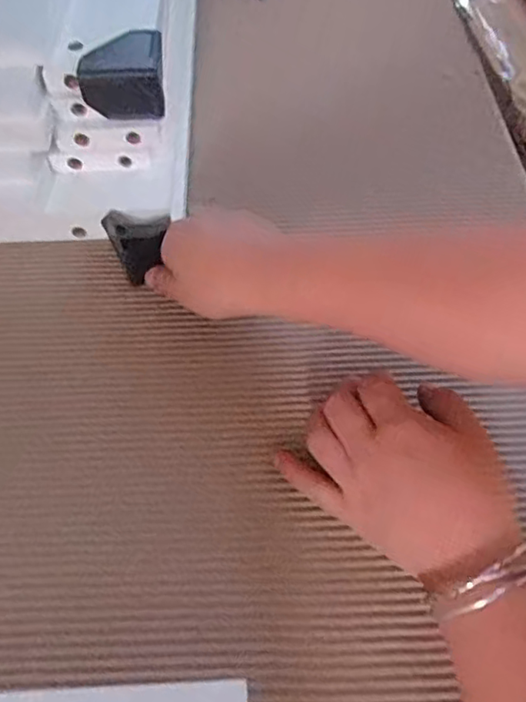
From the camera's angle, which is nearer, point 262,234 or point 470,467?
point 470,467

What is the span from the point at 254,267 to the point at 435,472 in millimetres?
155

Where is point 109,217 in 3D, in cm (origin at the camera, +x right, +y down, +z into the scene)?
(-11.7, -10.2, 46.7)

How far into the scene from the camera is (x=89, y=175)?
0.47 metres

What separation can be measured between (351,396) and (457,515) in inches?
3.65

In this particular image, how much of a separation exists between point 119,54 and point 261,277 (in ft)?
0.70

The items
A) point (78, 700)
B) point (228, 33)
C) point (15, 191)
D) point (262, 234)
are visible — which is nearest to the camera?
point (78, 700)

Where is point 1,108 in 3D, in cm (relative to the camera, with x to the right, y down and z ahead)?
(-18.6, -17.2, 43.1)

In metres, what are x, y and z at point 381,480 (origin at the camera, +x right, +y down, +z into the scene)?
(0.063, 0.069, 0.329)

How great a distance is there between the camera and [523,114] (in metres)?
1.54

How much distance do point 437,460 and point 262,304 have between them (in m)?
0.13

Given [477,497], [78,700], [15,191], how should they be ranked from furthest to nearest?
1. [15,191]
2. [477,497]
3. [78,700]

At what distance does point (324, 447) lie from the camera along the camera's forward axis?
361 millimetres

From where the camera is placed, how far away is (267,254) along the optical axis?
362mm

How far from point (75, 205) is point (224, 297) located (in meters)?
0.17

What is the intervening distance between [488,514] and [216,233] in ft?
0.74

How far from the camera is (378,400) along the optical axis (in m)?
0.35

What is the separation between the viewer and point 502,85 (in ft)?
4.96

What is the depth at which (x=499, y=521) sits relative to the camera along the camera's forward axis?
304 mm

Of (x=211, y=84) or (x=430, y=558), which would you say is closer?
(x=430, y=558)

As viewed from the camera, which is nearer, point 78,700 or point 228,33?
point 78,700

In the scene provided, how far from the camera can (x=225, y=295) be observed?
38.6cm

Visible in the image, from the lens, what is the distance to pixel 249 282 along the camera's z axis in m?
0.37
